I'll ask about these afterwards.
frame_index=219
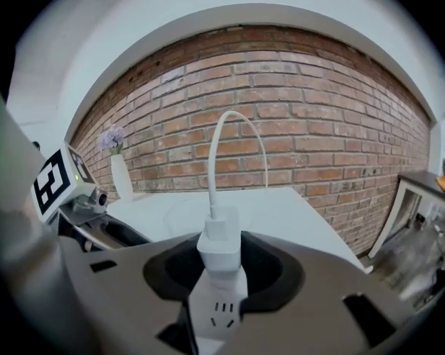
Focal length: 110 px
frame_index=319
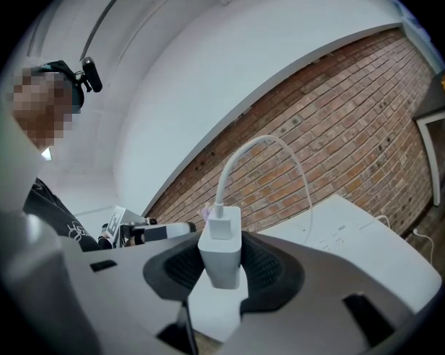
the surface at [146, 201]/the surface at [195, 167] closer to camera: surface at [195, 167]
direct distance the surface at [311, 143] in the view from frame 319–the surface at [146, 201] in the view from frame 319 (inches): 61.3
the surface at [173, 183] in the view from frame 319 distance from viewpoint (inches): 41.1
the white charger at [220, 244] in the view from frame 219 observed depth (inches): 3.5
